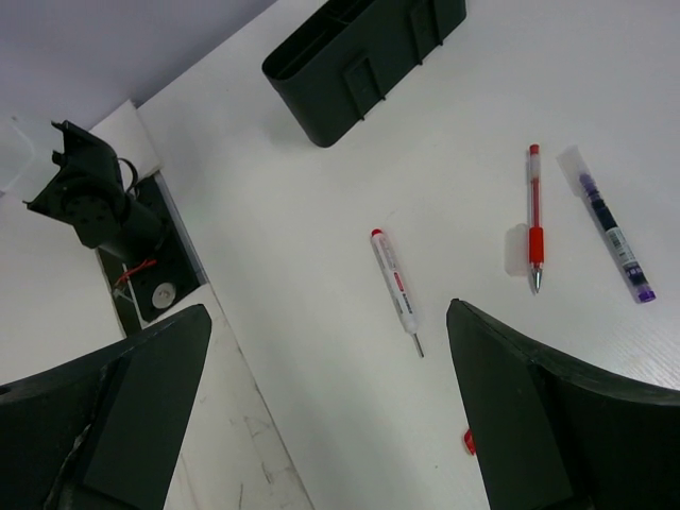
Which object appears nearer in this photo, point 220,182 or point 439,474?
point 439,474

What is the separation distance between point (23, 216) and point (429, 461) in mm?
655

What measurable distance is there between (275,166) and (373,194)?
130mm

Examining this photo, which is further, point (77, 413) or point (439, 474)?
point (439, 474)

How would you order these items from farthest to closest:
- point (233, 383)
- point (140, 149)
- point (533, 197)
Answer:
point (140, 149), point (233, 383), point (533, 197)

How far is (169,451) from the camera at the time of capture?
0.375 ft

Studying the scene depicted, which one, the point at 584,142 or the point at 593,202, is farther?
the point at 584,142

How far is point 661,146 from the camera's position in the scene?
0.334 meters

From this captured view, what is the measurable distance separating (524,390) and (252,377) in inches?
12.43

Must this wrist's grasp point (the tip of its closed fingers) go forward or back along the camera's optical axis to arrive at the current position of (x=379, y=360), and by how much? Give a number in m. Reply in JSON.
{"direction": "forward", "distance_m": 0.189}

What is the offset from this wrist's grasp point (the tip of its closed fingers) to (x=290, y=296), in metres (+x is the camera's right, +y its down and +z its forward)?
(-0.043, 0.017, 0.244)

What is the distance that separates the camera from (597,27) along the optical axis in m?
0.406

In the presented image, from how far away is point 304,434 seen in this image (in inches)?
13.12

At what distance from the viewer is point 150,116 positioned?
0.605 metres

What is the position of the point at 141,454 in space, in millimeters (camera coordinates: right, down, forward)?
(-48, 47, 99)

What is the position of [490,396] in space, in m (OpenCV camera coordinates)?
(0.038, 0.036, 0.108)

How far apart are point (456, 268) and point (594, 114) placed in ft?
0.613

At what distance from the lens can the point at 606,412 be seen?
0.198ft

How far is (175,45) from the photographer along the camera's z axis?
0.621m

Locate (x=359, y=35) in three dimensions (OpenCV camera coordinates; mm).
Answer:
(16, -209, 391)

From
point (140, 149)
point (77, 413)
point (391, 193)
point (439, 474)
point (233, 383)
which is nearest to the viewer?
point (77, 413)

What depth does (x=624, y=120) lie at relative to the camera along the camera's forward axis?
1.162 ft

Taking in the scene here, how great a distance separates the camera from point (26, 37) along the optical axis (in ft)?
1.744

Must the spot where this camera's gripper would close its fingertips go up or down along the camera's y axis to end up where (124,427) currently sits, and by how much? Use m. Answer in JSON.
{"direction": "down", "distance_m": 0.018}

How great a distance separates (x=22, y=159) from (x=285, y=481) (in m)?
0.328

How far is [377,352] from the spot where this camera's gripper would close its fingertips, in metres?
0.204

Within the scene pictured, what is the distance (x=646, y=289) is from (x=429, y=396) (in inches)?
6.68
